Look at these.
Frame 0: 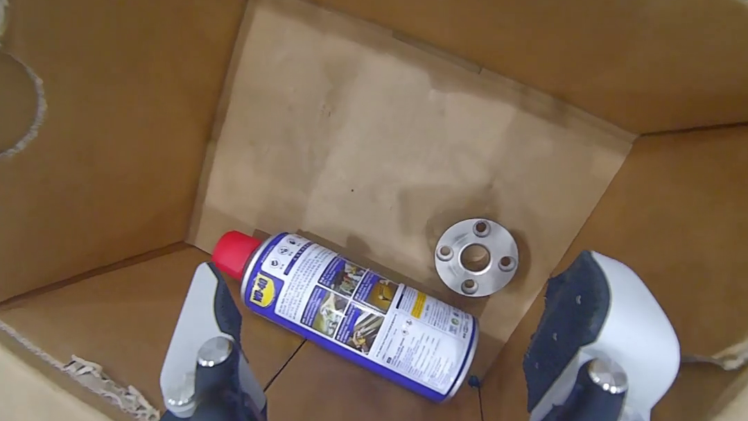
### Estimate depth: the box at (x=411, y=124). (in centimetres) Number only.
24

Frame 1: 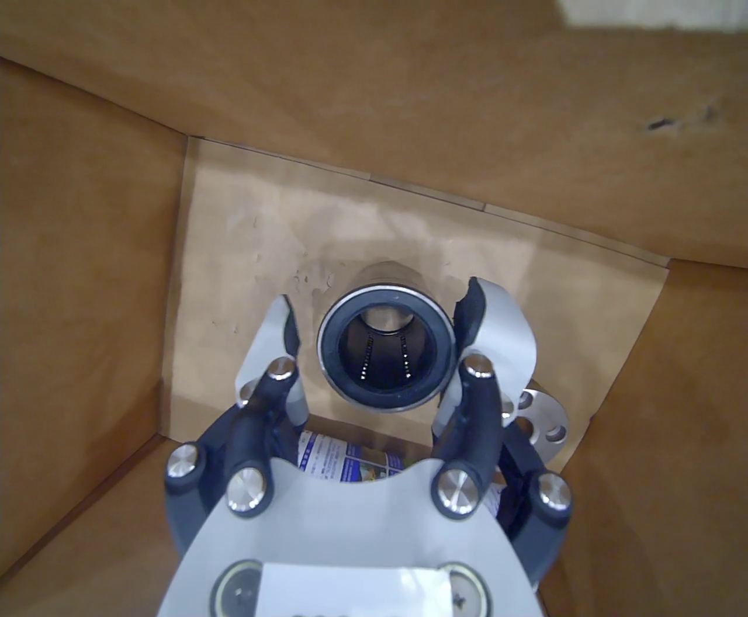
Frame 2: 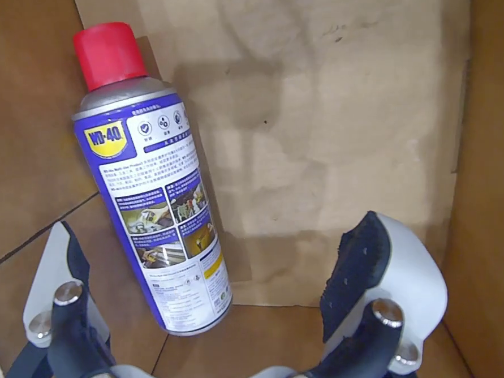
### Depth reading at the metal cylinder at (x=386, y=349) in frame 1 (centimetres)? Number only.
13

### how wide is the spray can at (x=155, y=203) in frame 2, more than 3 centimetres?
Yep.

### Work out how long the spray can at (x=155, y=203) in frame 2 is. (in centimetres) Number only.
19

